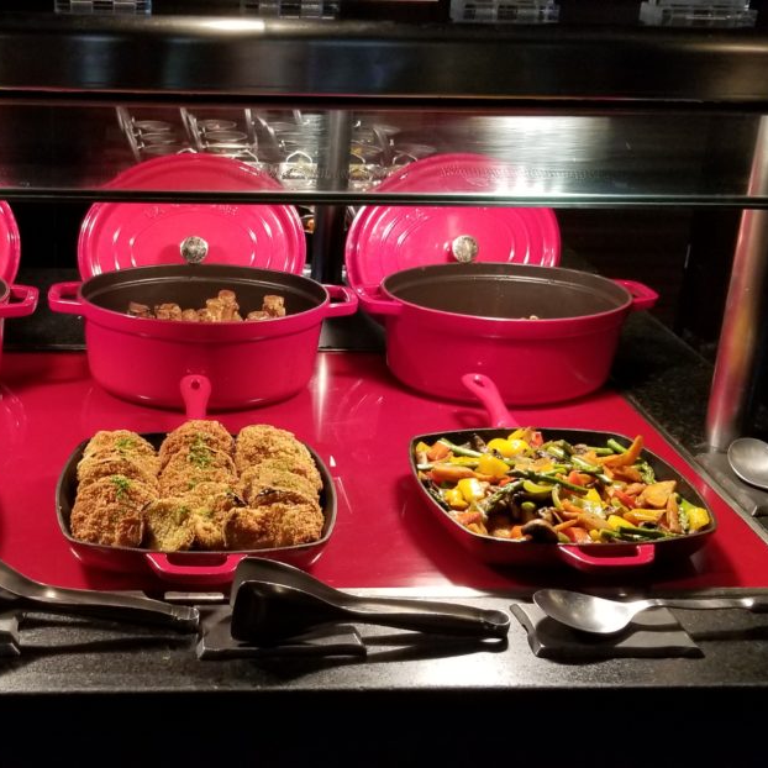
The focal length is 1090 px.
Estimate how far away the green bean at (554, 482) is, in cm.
140.0
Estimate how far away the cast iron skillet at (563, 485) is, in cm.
130.1
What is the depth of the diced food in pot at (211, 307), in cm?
178.8
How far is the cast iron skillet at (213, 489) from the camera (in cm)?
127.1
